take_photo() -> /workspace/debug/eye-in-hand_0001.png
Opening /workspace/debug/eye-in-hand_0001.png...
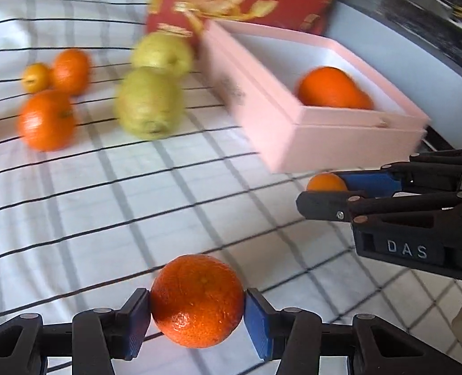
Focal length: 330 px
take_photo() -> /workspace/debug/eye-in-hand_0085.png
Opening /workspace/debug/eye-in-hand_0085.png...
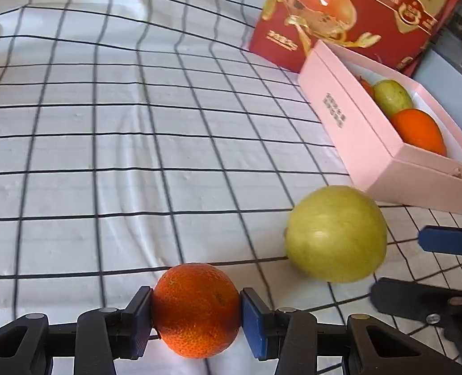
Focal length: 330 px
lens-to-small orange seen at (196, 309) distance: 0.12 meters
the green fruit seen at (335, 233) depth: 0.18 meters
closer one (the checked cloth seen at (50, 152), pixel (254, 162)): the checked cloth seen at (50, 152)
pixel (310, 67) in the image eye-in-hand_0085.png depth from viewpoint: 0.38 meters
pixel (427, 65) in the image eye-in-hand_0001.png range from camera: 0.36 meters
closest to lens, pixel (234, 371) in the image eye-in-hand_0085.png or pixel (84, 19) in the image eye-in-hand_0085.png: pixel (234, 371) in the image eye-in-hand_0085.png
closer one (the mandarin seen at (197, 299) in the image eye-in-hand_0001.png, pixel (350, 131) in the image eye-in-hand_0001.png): the mandarin seen at (197, 299) in the image eye-in-hand_0001.png
